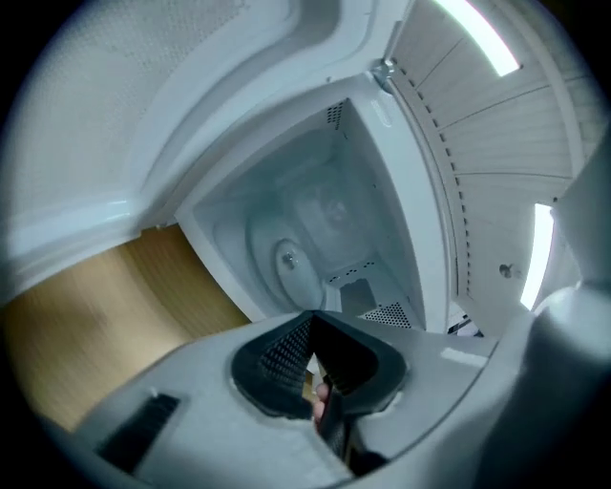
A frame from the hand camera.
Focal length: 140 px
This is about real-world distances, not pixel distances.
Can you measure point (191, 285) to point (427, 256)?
Straight line: 24.5 centimetres.
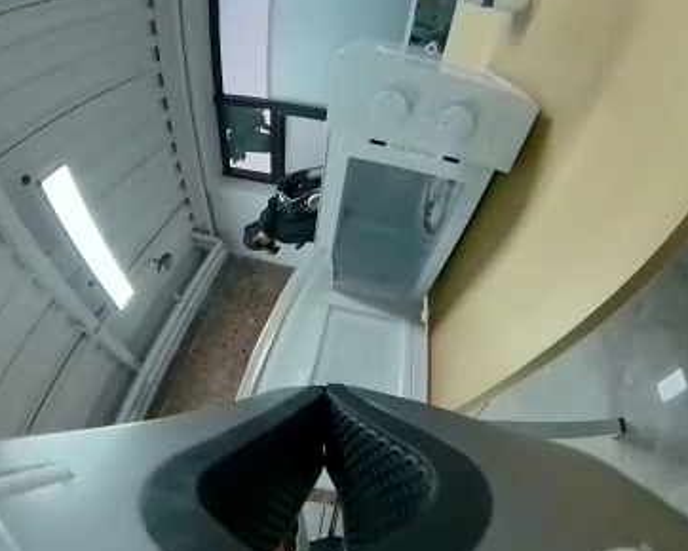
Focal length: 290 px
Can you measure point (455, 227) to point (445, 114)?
Straight line: 19.2 centimetres.
